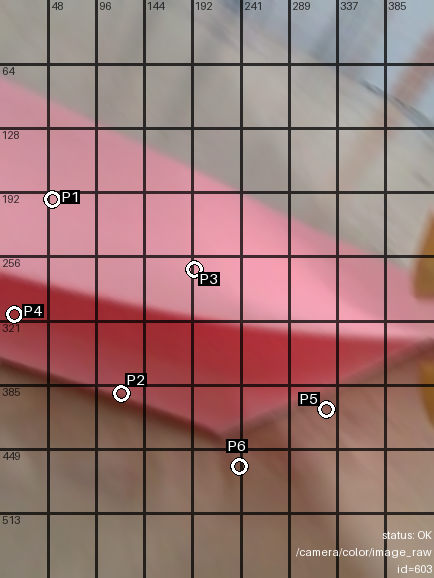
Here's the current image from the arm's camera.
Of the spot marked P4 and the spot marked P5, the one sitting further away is the spot marked P5.
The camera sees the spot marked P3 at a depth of 12.3 cm.
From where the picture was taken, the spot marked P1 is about 12.3 cm away.
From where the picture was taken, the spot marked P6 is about 9.3 cm away.
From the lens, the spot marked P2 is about 9.1 cm away.
